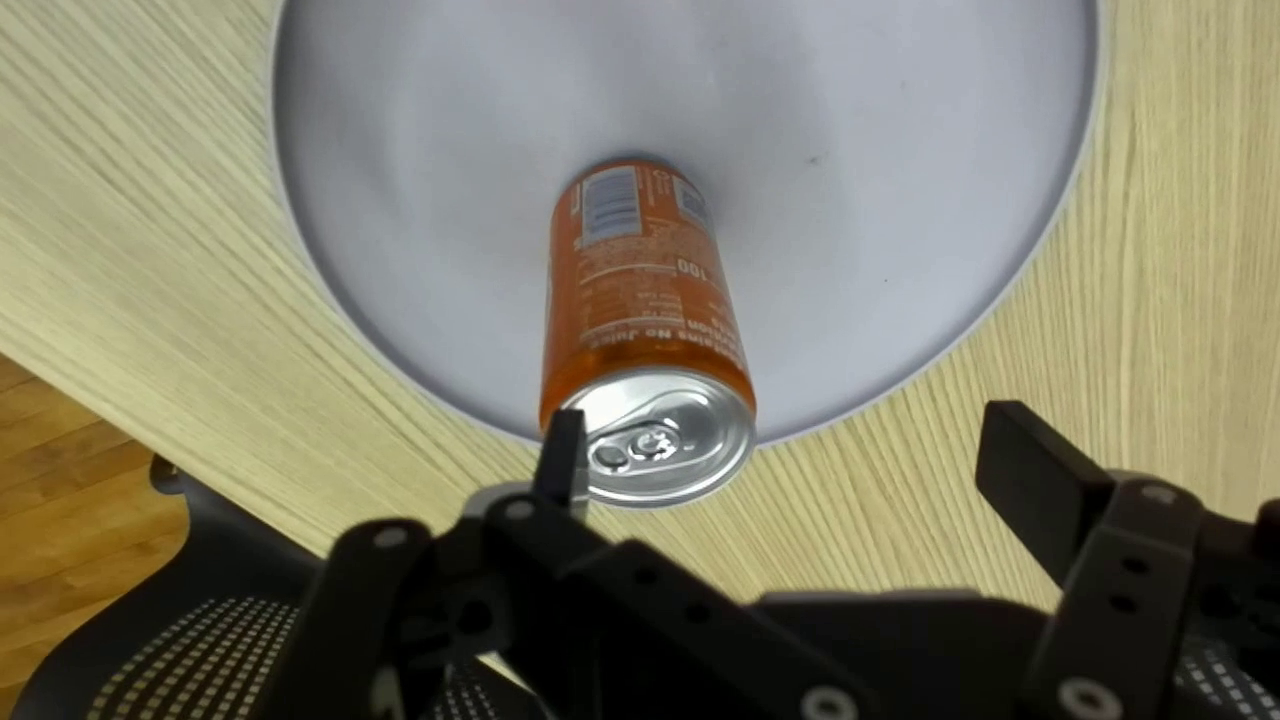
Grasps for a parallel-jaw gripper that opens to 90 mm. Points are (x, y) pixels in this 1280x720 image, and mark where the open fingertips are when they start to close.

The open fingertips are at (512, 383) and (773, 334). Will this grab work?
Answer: Yes

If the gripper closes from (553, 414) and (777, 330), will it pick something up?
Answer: Yes

